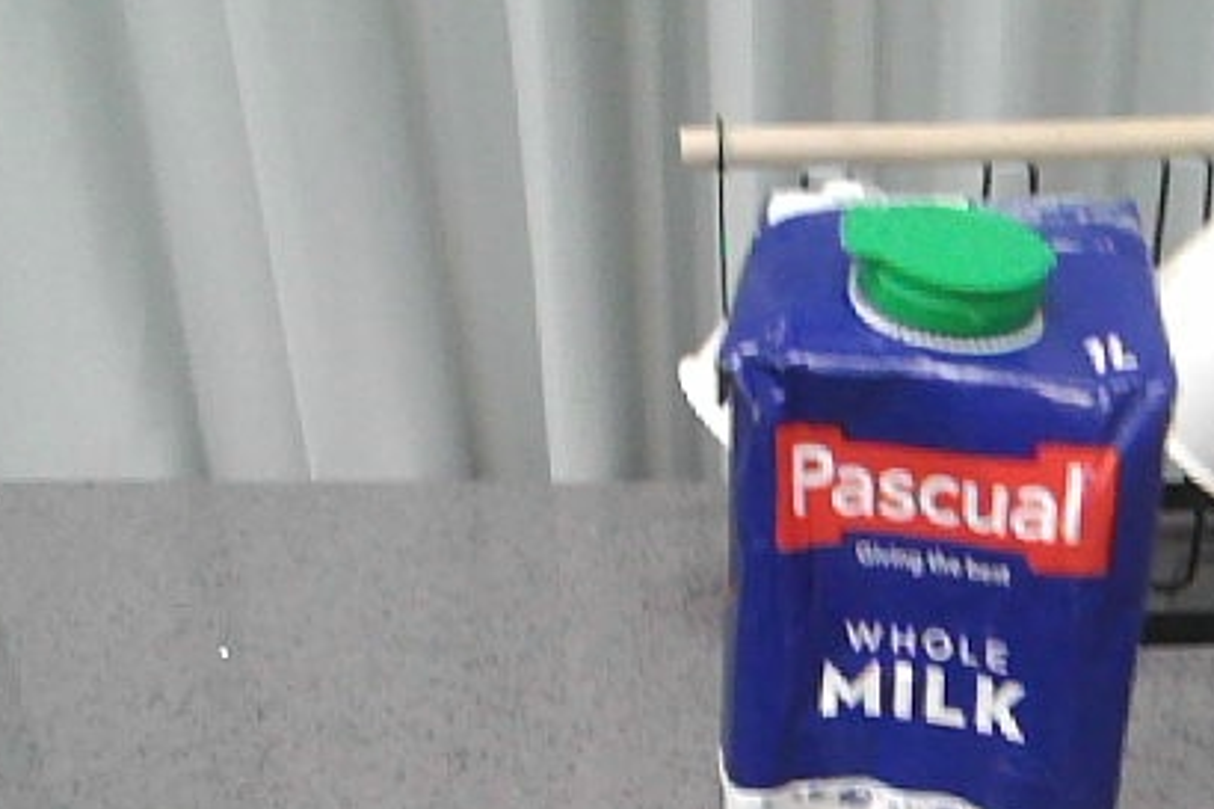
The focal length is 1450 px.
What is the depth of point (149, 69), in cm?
66.4
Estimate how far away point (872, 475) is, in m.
0.237
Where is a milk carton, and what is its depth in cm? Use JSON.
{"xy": [948, 371], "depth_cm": 22.8}
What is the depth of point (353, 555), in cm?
64.1
